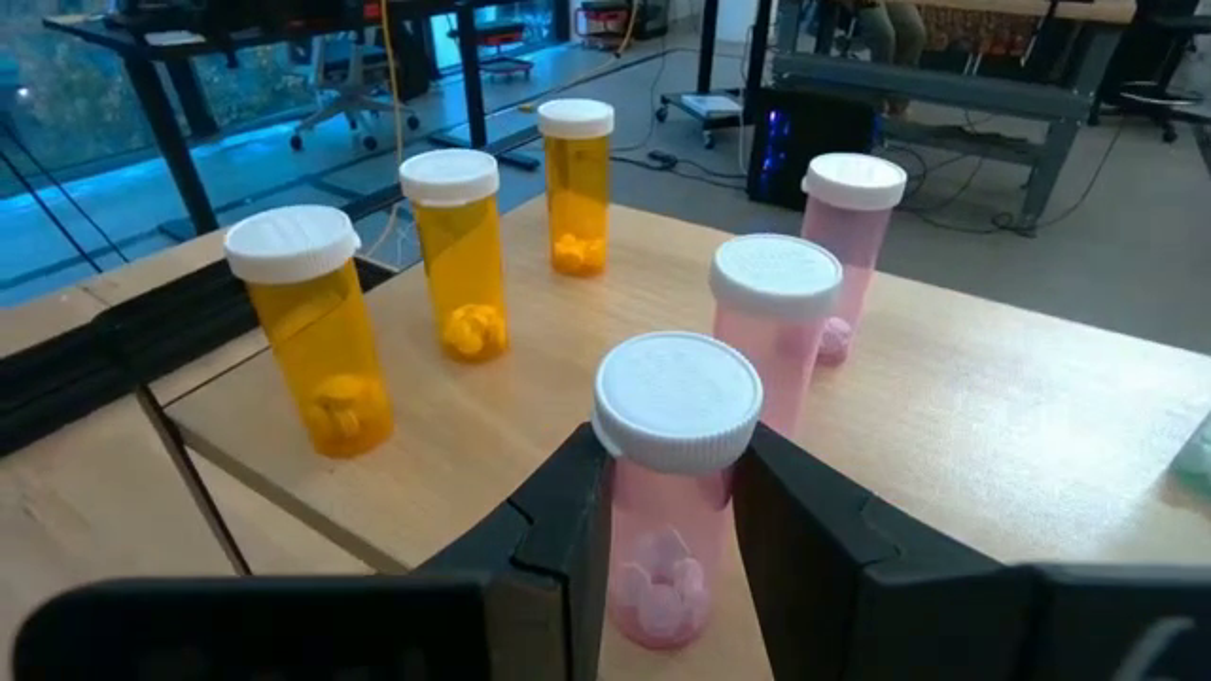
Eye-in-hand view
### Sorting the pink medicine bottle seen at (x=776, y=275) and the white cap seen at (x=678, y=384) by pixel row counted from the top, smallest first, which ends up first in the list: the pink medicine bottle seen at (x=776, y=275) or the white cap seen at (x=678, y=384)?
the pink medicine bottle

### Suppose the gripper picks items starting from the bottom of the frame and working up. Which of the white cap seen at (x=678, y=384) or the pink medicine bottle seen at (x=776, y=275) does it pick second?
the pink medicine bottle

